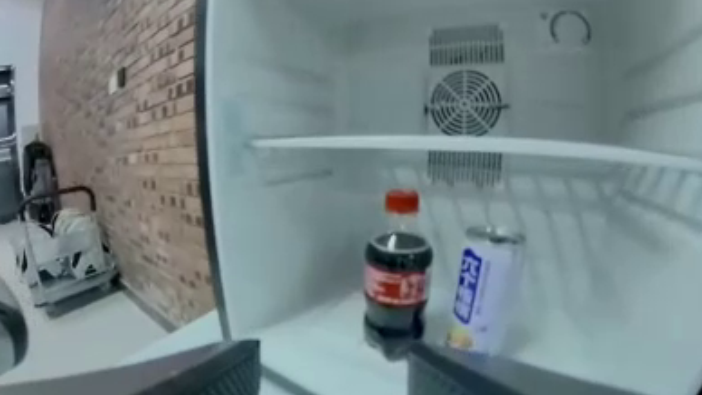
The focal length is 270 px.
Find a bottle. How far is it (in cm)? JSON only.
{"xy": [398, 258], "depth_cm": 21.5}
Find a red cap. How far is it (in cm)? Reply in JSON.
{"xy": [402, 200], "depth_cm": 21.8}
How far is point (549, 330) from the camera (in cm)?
25.3
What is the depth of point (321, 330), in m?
0.298
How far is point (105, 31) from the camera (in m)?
1.216
